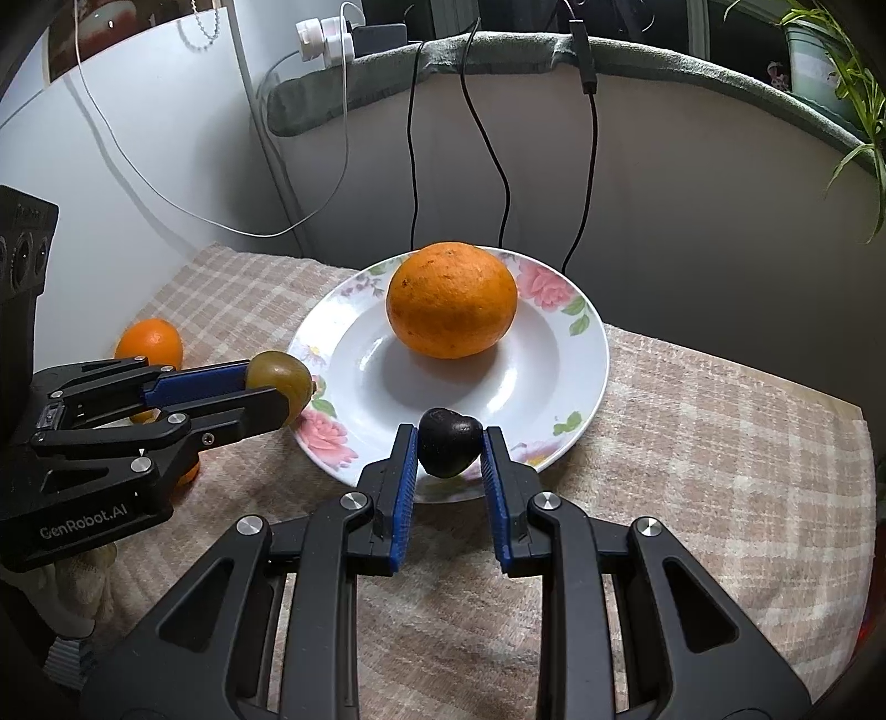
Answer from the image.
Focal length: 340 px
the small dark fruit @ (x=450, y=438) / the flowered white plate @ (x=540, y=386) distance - 8 cm
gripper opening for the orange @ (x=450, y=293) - 7 cm
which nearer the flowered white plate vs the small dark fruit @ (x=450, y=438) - The small dark fruit
